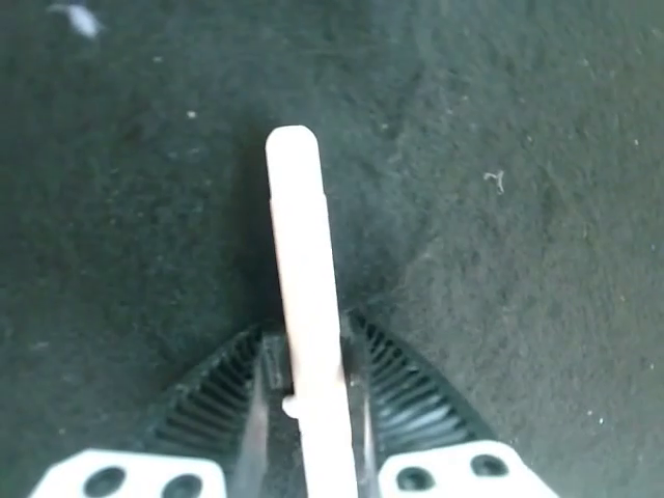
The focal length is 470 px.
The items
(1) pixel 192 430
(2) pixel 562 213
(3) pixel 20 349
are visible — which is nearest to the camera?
(1) pixel 192 430

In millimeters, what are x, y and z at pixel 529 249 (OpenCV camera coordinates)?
(70, 3, 165)

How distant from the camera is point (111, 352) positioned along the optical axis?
13.0 cm

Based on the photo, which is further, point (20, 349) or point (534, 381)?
point (534, 381)

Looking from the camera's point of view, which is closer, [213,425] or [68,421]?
[213,425]

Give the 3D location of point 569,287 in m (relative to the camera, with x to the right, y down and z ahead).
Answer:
(0.087, 0.017, 0.173)

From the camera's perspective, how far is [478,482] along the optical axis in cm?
7.6

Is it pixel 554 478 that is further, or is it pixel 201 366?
pixel 554 478

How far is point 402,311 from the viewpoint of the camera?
0.489 feet

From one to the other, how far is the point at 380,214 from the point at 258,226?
37mm

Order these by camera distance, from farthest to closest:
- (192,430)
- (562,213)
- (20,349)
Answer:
(562,213) > (20,349) > (192,430)

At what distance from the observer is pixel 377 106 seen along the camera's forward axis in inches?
5.56

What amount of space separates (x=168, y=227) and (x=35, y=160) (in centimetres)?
3.5

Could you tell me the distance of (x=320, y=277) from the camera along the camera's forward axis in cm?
11.9

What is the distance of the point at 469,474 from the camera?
76 mm

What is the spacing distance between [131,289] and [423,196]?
0.297 ft

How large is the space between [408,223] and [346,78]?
0.047 m

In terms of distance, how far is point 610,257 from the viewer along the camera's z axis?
180mm

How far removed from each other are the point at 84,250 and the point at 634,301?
7.70 inches

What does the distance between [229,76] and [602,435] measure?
18.8 centimetres

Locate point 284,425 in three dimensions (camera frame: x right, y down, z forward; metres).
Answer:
(-0.013, 0.053, 0.136)

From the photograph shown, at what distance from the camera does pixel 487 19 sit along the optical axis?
0.153 m

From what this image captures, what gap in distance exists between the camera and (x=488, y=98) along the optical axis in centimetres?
15.5
